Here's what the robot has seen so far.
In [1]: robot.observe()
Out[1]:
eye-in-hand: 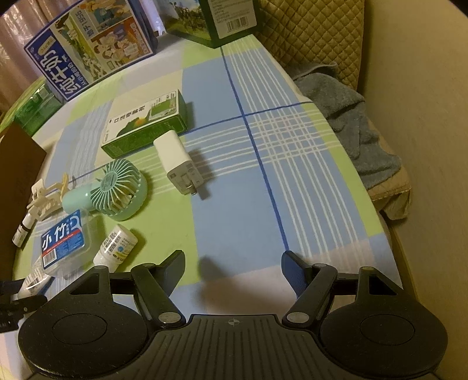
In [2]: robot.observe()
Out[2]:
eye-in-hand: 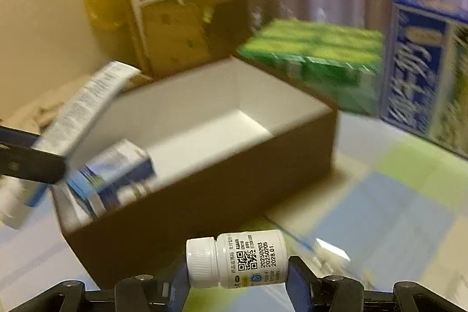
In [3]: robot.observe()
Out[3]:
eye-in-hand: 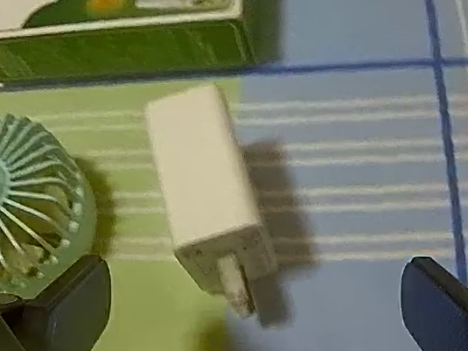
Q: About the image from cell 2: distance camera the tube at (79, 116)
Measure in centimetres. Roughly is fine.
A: 20
